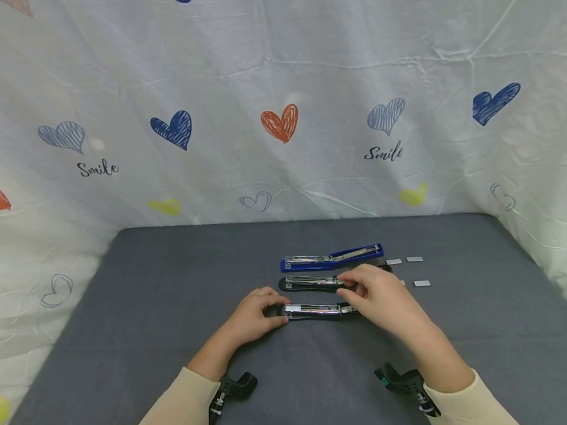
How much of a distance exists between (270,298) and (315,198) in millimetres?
282

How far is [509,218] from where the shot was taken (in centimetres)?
65.9

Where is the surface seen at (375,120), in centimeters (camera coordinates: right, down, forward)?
(16.7, -18.5, 51.2)

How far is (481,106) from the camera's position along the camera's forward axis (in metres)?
0.528

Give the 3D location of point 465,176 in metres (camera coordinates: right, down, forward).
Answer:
(0.400, -0.089, 0.626)

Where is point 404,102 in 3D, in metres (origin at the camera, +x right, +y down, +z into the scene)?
(0.220, -0.223, 0.514)

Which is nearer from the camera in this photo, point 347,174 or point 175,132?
point 175,132

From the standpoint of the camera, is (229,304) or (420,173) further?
(420,173)

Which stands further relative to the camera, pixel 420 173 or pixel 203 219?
pixel 203 219

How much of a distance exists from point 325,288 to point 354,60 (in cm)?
46.8

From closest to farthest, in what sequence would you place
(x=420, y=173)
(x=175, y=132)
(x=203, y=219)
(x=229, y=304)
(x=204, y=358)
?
(x=204, y=358) < (x=175, y=132) < (x=229, y=304) < (x=420, y=173) < (x=203, y=219)

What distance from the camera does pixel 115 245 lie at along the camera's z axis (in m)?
0.725

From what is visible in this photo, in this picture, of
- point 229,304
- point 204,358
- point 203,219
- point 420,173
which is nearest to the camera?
point 204,358

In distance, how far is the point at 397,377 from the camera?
39.0cm

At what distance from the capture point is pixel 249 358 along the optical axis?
0.495 metres

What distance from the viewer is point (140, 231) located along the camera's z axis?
2.503 feet

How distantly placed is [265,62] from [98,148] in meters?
0.371

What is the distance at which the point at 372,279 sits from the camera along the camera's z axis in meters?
0.418

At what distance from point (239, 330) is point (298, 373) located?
12.8cm

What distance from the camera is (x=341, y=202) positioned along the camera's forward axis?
2.314 ft

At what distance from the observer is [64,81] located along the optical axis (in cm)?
43.1

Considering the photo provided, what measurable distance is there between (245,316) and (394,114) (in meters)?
0.491

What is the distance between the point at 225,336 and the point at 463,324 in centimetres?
43.1
